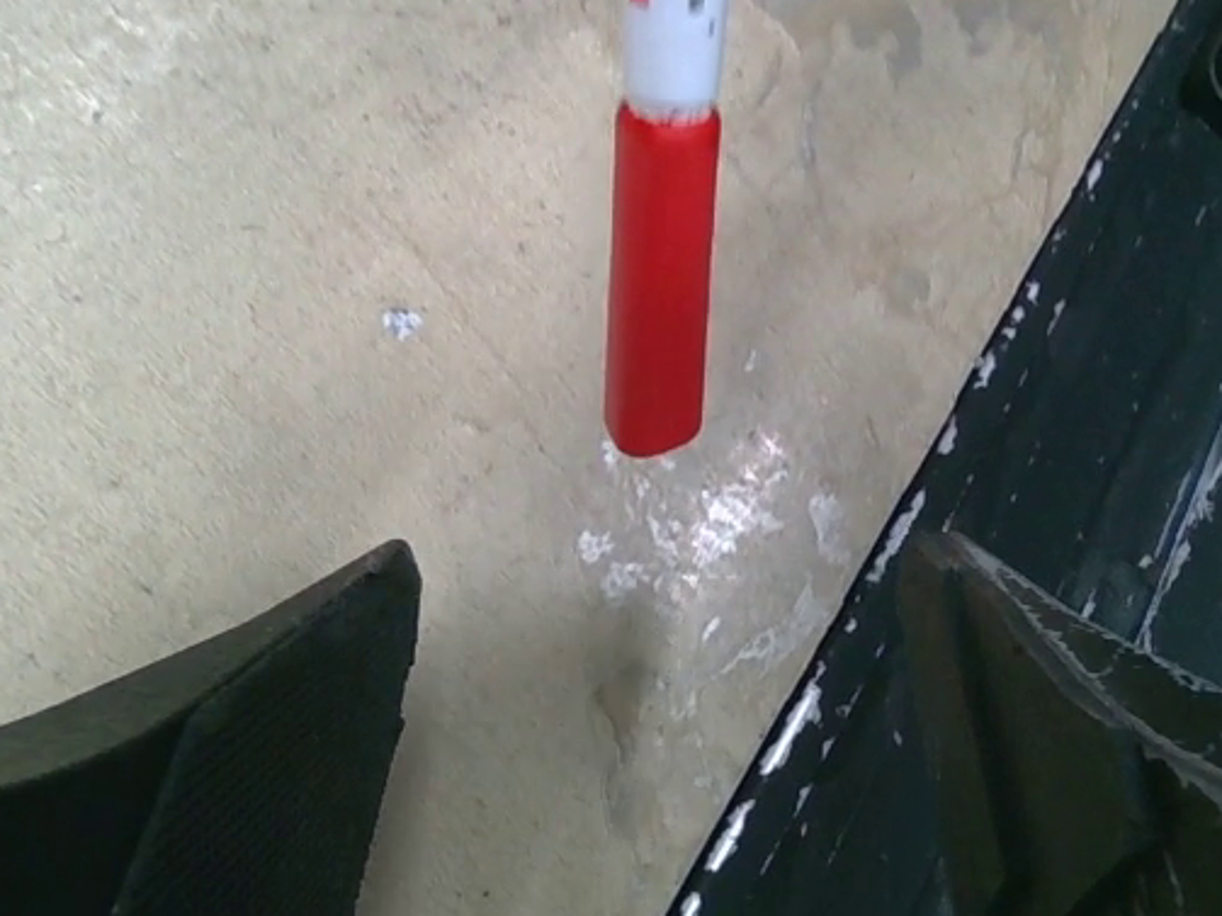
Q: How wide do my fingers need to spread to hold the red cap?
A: 0.010 m
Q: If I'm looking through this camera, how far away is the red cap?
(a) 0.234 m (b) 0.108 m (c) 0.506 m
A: b
